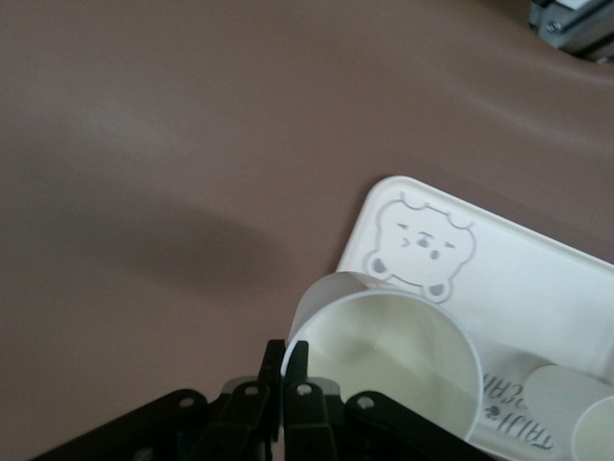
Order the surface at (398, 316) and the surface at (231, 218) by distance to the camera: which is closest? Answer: surface at (398, 316)
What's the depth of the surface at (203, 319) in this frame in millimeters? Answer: 359
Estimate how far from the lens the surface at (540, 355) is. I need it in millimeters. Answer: 376
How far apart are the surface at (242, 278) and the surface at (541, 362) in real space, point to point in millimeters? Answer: 315
